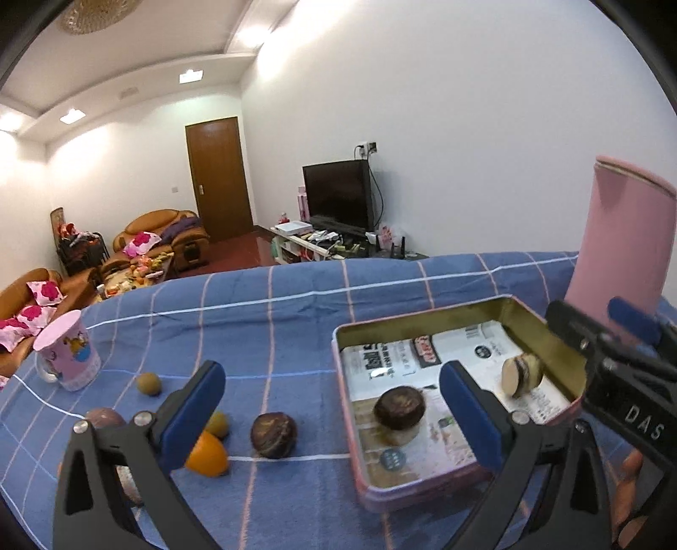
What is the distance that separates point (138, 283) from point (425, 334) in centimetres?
192.8

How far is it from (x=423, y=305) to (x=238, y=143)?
449.2 centimetres

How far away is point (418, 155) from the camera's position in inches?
46.81

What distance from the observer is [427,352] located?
0.242 meters

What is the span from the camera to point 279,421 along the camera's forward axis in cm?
16.6

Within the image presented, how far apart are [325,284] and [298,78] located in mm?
2530

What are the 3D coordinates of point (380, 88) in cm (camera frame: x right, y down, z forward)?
(29.6, -120.3, 118.6)

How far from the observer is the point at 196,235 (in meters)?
2.850

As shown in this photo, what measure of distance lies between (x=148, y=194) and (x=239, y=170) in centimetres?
159.4

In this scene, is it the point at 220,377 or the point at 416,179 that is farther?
the point at 416,179

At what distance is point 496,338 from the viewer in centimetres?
24.2

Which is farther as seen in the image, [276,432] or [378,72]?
[378,72]

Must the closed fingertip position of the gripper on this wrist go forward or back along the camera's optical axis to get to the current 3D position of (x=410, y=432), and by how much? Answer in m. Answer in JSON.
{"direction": "forward", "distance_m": 0.038}

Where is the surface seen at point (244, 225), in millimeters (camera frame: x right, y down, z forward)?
(-1496, -1105, 4235)

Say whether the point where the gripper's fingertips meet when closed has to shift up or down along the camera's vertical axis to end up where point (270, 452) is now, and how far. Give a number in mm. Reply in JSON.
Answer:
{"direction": "down", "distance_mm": 75}

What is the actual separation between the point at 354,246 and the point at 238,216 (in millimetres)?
3306

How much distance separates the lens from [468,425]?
0.248 ft

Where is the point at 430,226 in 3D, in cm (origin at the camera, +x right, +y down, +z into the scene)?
(53.5, -33.8, 129.6)

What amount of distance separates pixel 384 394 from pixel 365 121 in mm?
1706

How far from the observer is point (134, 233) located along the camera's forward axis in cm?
286.3

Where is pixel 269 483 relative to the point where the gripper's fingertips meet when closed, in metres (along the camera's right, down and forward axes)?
(-0.043, 0.101, 0.010)

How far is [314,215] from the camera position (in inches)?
80.95

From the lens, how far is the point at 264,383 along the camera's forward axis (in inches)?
9.16

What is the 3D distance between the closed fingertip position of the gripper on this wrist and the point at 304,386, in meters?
0.113

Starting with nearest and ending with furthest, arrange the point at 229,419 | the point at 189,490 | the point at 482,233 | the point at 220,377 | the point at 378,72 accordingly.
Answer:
1. the point at 220,377
2. the point at 189,490
3. the point at 229,419
4. the point at 482,233
5. the point at 378,72

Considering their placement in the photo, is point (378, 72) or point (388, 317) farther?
point (378, 72)

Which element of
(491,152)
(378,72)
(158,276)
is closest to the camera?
(491,152)
